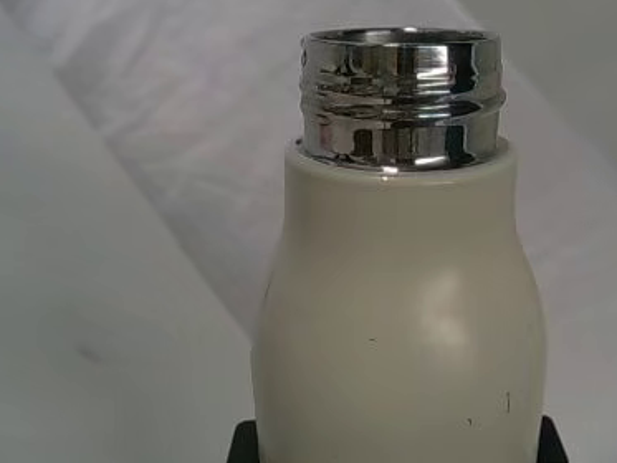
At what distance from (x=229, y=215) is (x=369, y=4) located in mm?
234

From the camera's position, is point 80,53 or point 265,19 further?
point 80,53

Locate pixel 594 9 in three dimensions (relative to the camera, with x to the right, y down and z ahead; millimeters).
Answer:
(333, -259, 726)

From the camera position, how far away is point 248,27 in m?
0.614

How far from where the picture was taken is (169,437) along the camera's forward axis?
41.1cm

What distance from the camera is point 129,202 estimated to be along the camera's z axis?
0.568m

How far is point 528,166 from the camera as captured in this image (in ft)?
1.692

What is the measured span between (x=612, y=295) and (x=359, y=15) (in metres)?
0.319

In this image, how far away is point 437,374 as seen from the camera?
126 mm

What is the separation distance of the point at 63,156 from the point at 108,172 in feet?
0.144

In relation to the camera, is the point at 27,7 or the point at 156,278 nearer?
the point at 156,278

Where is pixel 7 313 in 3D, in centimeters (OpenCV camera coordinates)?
(-17.2, 4.7, 39.0)

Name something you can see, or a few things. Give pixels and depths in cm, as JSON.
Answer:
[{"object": "thermos", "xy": [401, 369], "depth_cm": 12.6}]

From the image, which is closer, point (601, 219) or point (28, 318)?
point (28, 318)

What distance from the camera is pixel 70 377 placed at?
39.0cm

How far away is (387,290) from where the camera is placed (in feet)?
0.410

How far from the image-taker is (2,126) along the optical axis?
0.514m
